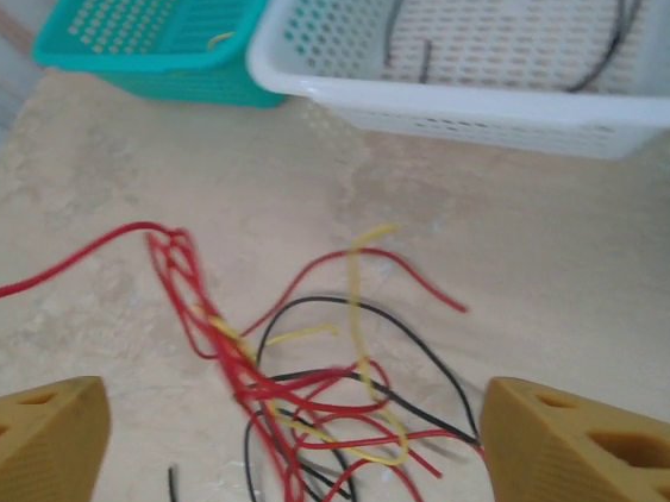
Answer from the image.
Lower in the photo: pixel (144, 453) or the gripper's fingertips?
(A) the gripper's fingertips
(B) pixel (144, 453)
B
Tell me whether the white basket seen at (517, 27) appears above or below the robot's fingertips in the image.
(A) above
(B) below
A
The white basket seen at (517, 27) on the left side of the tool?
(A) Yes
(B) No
B
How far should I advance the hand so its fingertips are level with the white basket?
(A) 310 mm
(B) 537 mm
A
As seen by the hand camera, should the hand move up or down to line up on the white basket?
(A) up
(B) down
A
